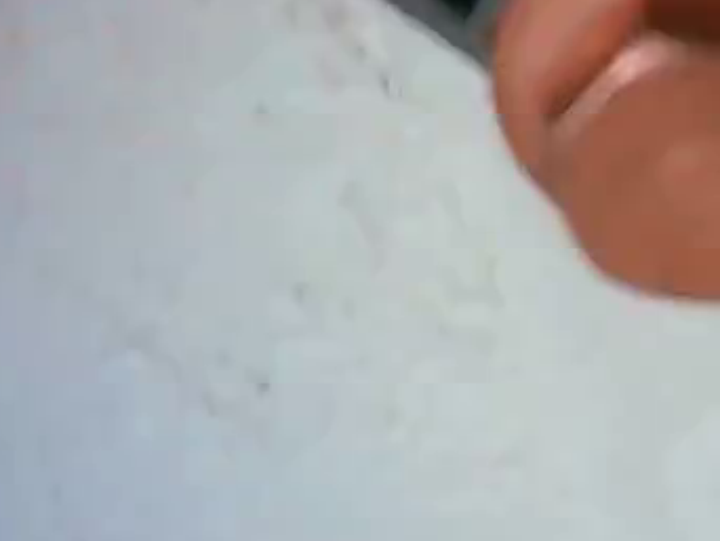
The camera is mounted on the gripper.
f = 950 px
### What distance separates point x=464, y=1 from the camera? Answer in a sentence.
It's about 0.083 meters away.

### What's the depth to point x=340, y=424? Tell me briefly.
0.251 meters, roughly.

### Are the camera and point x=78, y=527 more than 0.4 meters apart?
No.

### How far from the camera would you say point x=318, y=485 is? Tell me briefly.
Somewhere near 0.245 meters.

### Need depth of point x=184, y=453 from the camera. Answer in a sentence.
It's 0.245 meters away.

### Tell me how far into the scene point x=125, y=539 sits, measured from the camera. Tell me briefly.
Roughly 0.236 meters.

